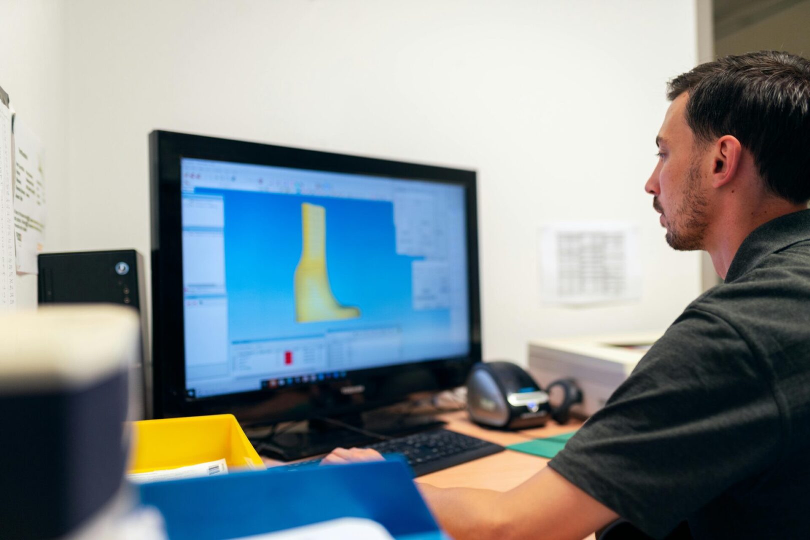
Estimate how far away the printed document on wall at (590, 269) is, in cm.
163.5
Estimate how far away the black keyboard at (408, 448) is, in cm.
95.0
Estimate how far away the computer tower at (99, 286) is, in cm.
80.6
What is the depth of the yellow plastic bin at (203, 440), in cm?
57.9
